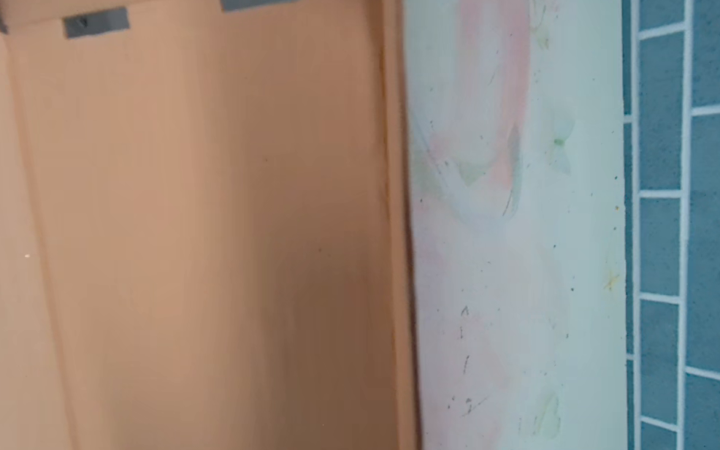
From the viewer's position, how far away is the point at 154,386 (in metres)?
0.160

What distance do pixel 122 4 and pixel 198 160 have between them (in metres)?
0.044

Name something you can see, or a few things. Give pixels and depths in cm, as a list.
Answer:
- paper box (183,271): 15.1 cm

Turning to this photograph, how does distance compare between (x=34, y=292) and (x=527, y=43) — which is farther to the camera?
(x=527, y=43)

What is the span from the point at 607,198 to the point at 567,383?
15.7cm

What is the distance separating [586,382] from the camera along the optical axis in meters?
0.417

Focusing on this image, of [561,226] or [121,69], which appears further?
[561,226]

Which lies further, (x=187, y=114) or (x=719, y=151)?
(x=719, y=151)

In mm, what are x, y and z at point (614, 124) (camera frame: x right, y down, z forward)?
(228, -82, 432)

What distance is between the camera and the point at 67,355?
17.1 cm

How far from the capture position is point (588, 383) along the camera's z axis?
419mm

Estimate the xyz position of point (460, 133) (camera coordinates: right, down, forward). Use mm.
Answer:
(59, -48, 284)

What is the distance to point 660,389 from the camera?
46.0cm

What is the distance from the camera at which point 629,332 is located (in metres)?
0.473

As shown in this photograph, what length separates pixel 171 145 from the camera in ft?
0.481

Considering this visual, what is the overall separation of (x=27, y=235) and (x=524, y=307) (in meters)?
0.290

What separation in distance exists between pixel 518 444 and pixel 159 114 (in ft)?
1.047

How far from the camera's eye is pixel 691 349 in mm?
432
